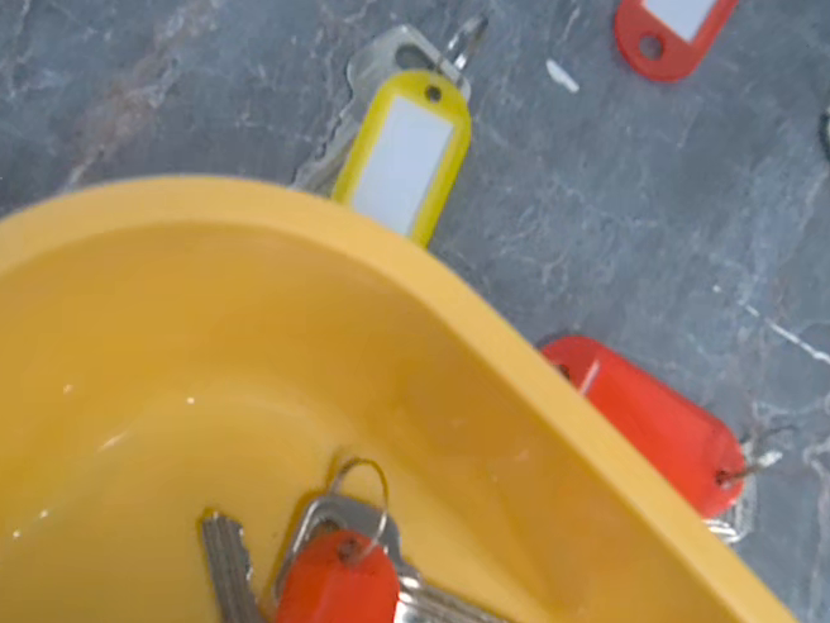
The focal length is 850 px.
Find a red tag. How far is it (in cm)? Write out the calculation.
Position in the image: (695, 450)
Endpoints: (581, 336), (739, 496)
Apparent size = √((739 − 581)² + (496 − 336)²) = 225 px
Physical size ≈ 4.5 cm
Depth = focal length × physical size ÷ apparent size = 850 × 4.5 ÷ 225 = 17.0 cm
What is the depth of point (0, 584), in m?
0.155
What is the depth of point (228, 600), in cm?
16.1
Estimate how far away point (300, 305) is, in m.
0.127
